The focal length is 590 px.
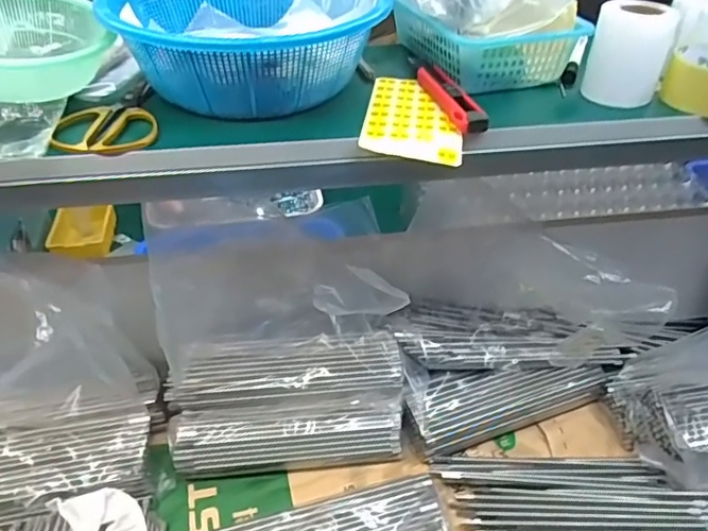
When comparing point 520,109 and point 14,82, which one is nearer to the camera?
point 14,82

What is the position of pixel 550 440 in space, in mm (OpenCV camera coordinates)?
(267, 237, 801)

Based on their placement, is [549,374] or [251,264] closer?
[251,264]

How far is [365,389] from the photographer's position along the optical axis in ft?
2.47

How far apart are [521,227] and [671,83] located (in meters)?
0.22

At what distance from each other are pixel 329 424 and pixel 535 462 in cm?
26.7

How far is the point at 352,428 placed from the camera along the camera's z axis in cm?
75.7

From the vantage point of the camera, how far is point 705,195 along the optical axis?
40.79 inches

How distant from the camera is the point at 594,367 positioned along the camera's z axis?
0.83m

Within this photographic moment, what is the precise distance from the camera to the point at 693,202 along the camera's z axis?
103.0 centimetres

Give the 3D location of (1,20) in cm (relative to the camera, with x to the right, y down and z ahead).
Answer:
(-35.1, -24.4, 58.8)

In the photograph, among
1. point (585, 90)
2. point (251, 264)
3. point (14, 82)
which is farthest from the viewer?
point (251, 264)

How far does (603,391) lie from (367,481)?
1.174ft

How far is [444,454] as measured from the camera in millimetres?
794

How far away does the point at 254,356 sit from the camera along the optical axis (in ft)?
2.46

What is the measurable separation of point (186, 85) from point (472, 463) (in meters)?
0.57

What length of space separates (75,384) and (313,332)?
292mm

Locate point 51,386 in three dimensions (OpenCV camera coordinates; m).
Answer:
(-0.363, 0.145, 0.709)

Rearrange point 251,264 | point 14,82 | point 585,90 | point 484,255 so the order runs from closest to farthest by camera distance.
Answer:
1. point 14,82
2. point 585,90
3. point 251,264
4. point 484,255

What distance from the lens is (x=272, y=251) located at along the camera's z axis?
70.5 cm

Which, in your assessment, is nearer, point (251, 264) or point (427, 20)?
point (427, 20)

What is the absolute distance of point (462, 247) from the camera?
2.548ft

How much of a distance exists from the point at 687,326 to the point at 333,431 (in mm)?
602
